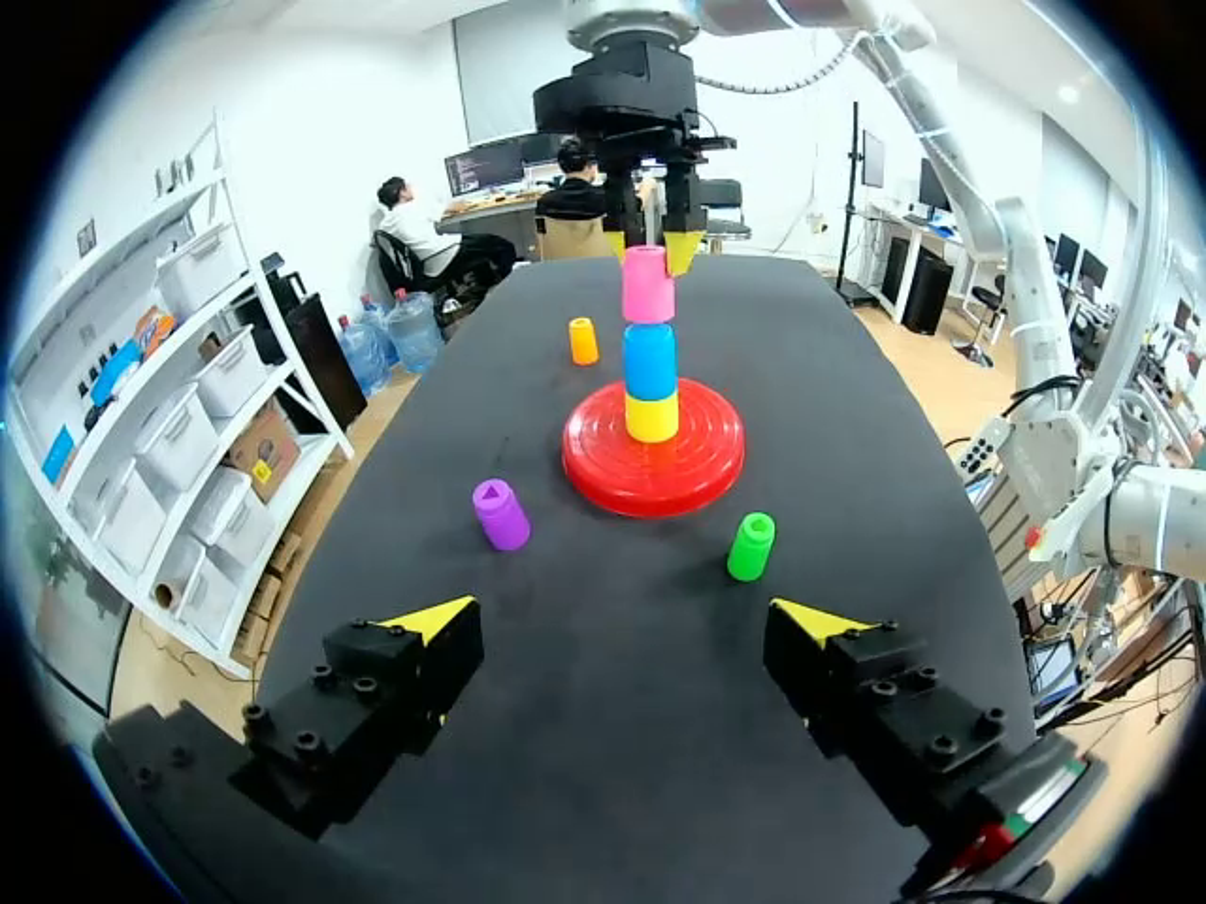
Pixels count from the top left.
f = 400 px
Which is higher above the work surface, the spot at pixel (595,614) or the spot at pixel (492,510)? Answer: It's the spot at pixel (492,510).
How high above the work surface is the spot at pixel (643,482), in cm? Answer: Its height is 2.0 cm.
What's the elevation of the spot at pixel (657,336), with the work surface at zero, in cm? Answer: It's 12.1 cm up.
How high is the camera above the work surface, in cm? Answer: The camera is at 26.4 cm.
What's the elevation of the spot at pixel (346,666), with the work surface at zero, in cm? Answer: Its height is 19.6 cm.
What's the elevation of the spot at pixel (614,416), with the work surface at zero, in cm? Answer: It's 2.1 cm up.
